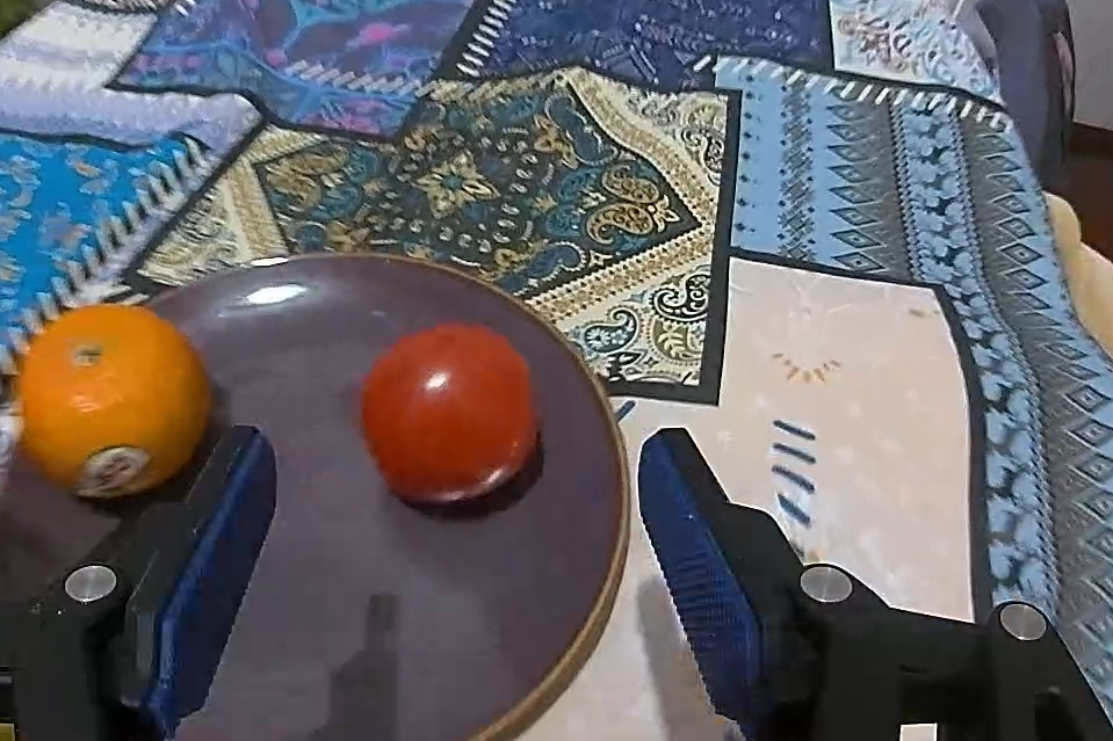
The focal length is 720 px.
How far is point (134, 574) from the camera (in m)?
0.07
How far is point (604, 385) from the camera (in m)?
0.23
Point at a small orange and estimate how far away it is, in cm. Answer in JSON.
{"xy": [115, 387], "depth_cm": 18.4}
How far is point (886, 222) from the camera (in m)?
0.28
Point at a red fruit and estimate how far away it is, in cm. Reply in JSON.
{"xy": [450, 423], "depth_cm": 17.3}
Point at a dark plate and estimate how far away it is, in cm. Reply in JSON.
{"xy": [392, 644], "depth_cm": 16.5}
